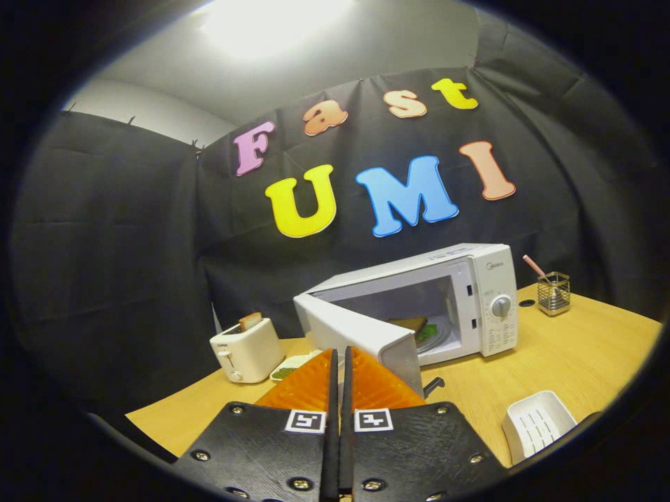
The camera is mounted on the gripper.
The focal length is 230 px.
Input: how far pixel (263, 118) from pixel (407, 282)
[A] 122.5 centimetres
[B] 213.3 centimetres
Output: A
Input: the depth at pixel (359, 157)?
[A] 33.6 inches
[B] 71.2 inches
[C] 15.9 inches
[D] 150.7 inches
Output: A
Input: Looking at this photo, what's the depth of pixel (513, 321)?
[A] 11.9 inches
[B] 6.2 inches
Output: A
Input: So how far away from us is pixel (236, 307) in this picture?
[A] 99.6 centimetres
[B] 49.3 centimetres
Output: A
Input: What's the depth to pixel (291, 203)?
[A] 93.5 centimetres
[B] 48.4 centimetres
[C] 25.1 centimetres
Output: A
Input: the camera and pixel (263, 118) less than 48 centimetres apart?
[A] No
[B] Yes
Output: A
